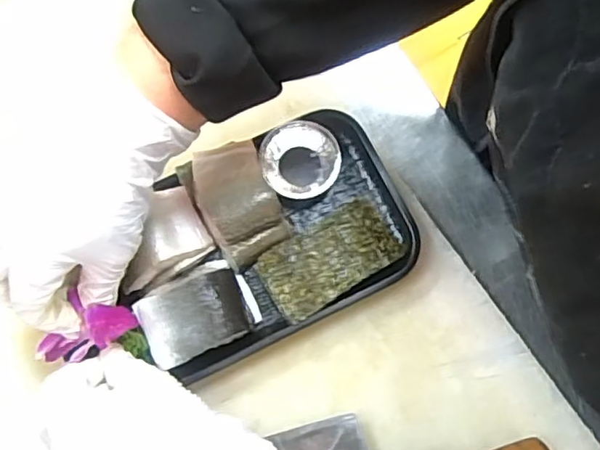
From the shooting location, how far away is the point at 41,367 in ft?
1.178

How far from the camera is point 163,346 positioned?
35.7cm

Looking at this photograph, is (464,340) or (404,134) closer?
(464,340)

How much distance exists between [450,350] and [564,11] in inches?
9.72

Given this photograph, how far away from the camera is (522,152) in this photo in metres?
0.215

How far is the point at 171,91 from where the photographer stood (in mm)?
286

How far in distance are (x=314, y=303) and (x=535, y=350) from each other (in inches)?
6.31

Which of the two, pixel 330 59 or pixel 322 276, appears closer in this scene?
pixel 330 59

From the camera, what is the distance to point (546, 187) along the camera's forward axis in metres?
0.197

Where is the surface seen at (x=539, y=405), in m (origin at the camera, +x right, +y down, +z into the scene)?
(0.160, 0.121, 0.389)

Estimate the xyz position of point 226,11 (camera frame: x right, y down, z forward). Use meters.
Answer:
(-0.034, -0.099, 0.270)

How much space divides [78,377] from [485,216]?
0.993 ft

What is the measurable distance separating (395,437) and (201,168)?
217mm

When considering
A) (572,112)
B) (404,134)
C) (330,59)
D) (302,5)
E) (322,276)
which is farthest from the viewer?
(404,134)

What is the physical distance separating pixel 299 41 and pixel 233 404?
0.777 ft

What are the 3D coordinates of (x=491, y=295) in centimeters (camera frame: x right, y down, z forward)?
(13.6, 5.0, 41.2)

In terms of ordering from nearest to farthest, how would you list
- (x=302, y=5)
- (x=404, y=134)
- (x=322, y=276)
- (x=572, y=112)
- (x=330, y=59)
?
(x=572, y=112), (x=302, y=5), (x=330, y=59), (x=322, y=276), (x=404, y=134)

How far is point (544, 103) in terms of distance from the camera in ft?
0.667

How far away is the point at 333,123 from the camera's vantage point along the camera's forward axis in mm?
410

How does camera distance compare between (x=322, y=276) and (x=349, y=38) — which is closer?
(x=349, y=38)

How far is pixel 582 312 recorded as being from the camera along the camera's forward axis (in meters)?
0.208

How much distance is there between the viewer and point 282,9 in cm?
27.7

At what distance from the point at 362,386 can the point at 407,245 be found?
99 millimetres
